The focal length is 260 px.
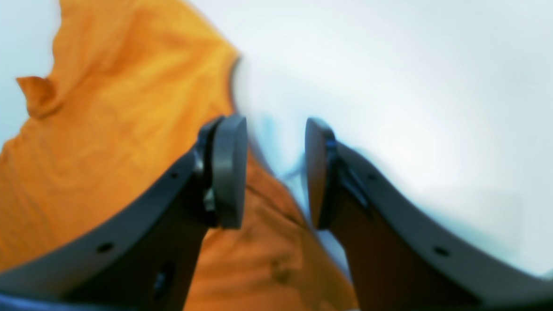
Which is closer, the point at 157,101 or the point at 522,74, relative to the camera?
the point at 522,74

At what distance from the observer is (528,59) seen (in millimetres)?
129

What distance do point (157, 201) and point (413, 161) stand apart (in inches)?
5.57

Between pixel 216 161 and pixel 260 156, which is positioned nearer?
pixel 216 161

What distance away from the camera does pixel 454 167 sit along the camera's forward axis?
0.146m

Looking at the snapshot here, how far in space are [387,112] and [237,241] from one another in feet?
0.438

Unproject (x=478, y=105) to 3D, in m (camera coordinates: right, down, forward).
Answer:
(0.108, -0.027, 0.138)

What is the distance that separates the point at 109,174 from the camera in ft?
0.778

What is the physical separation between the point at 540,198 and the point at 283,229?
0.464ft

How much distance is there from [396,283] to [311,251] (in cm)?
11.5

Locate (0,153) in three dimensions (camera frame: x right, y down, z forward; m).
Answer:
(-0.331, -0.003, 0.299)

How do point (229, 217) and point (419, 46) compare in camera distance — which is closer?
point (229, 217)

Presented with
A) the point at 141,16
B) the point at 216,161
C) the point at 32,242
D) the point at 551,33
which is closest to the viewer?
the point at 216,161

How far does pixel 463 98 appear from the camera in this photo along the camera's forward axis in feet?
0.461

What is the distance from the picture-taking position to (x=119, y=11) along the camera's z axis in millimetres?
219

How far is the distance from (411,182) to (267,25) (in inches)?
5.49

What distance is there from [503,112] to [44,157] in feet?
1.288

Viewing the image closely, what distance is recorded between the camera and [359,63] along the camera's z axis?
0.159m

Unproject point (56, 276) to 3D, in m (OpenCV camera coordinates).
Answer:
(-0.040, 0.022, 0.046)

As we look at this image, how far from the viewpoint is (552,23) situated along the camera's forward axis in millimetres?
125

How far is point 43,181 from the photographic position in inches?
10.73

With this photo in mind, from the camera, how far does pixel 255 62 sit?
183 mm

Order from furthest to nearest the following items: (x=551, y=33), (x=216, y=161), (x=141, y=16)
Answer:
(x=141, y=16)
(x=551, y=33)
(x=216, y=161)
